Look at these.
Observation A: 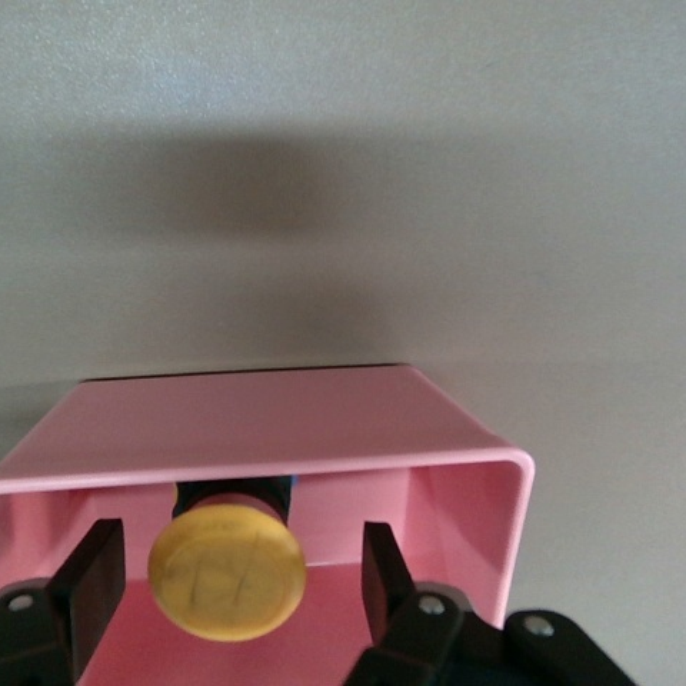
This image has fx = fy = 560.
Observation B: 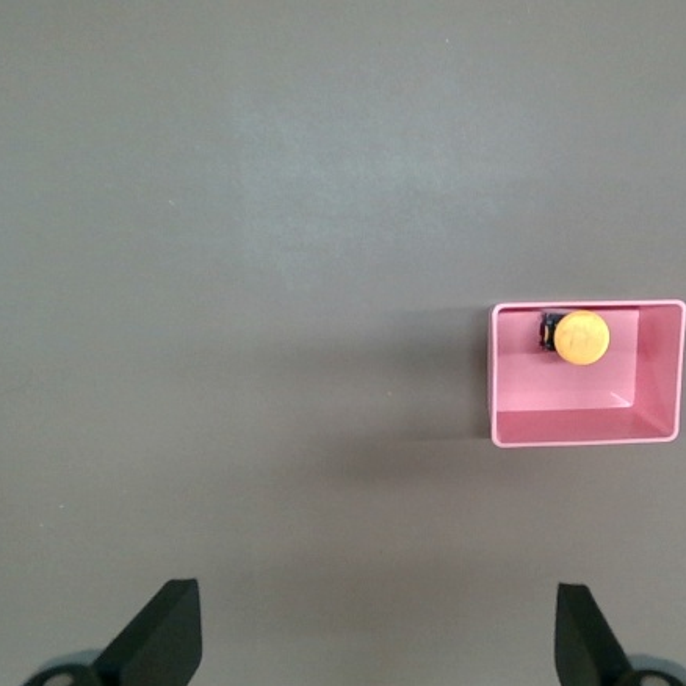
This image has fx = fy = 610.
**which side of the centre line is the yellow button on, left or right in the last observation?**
right

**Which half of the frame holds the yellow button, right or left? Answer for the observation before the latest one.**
left

